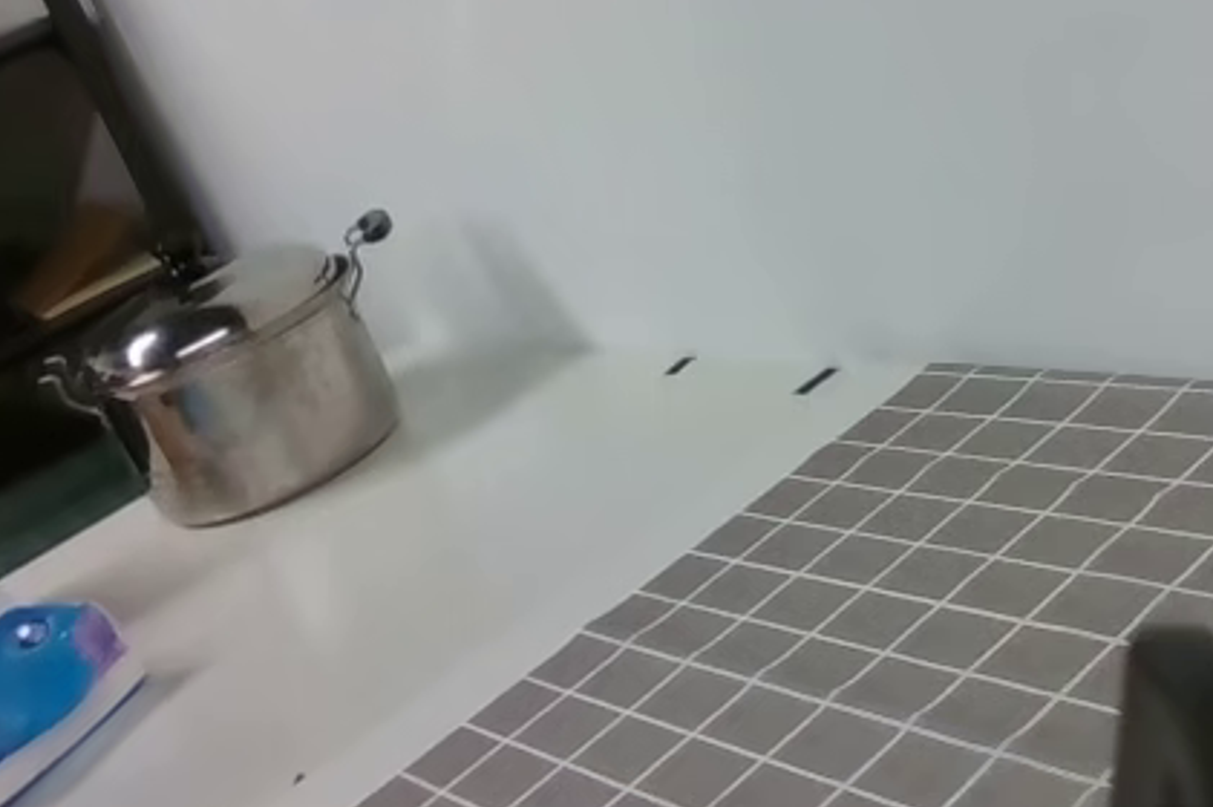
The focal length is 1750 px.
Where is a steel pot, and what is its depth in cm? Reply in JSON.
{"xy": [252, 379], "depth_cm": 123.4}
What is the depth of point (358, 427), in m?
1.29
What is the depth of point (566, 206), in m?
1.25
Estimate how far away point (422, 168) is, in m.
1.38
